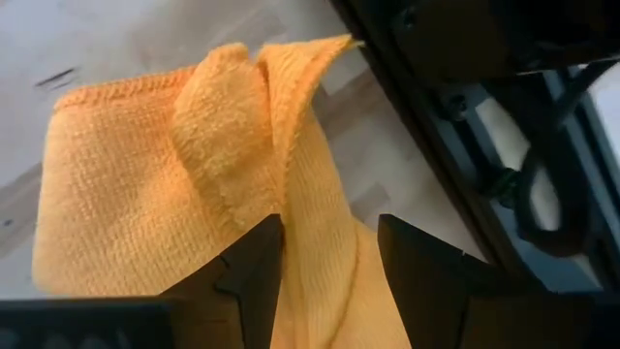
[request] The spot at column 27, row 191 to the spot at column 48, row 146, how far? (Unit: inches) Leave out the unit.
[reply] 1
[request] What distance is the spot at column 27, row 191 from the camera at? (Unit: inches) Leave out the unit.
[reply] 4
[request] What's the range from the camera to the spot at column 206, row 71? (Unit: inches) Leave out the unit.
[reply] 4
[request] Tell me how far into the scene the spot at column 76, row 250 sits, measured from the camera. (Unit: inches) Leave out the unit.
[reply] 4
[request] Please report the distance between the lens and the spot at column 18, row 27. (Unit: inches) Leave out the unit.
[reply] 4
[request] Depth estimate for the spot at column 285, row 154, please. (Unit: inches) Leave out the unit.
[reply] 4
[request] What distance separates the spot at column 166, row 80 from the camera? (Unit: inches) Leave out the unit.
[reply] 4
